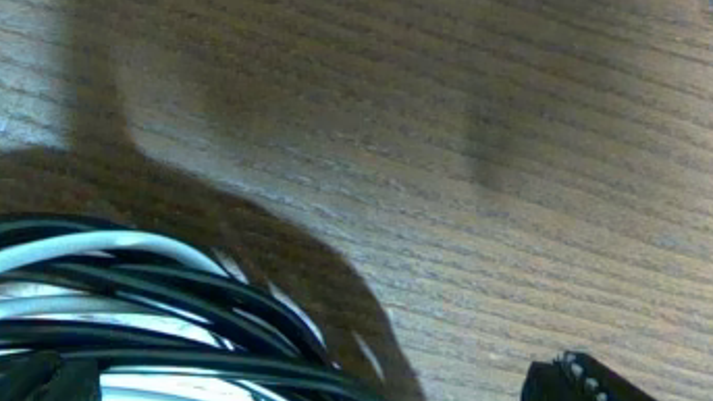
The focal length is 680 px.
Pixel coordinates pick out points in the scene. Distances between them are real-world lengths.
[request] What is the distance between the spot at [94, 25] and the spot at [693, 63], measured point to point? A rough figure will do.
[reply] 11 centimeters
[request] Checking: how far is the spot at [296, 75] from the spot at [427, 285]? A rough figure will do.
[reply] 5 centimeters
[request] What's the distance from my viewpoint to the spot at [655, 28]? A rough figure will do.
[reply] 12 centimeters
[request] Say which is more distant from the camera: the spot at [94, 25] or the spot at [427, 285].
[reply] the spot at [427, 285]
